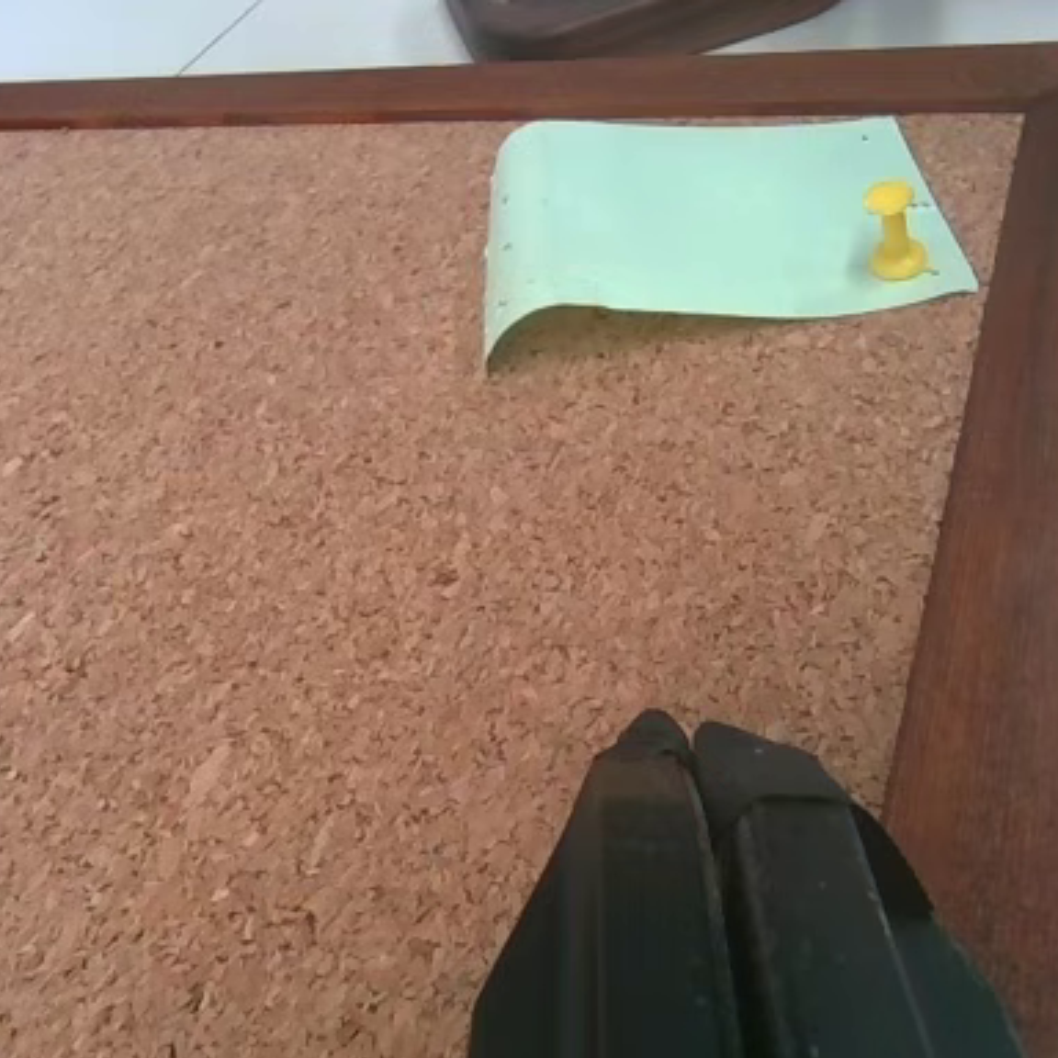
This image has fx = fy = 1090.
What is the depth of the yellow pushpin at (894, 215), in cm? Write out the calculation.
True span ≈ 1.3 cm
Endpoints: (892, 179), (900, 278)
Span in the image = √((900 − 892)² + (278 − 179)²) = 99 px
Distance from the camera = focal length × true span ÷ span in the image = 1090 × 1.3 ÷ 99 = 14.3 cm
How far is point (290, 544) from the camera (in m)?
0.137
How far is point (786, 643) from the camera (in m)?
0.114
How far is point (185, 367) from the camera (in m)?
0.166
